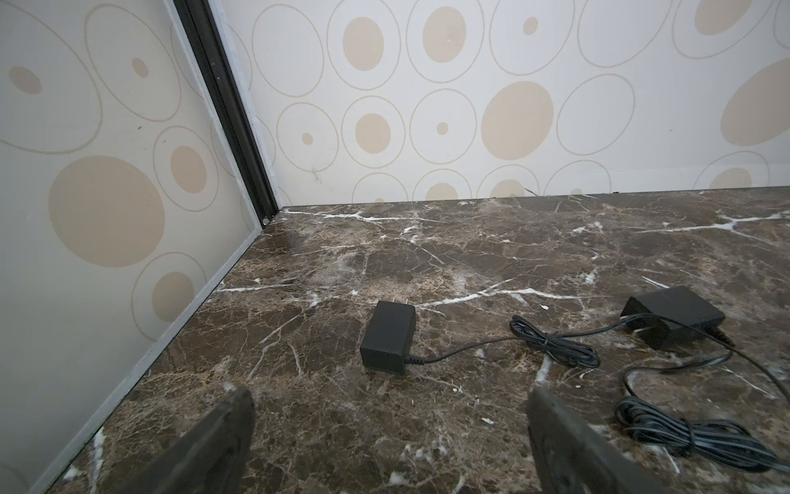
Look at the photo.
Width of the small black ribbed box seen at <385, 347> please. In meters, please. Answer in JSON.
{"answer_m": 0.038}
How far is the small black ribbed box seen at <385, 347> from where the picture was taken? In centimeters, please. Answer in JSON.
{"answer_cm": 21.4}
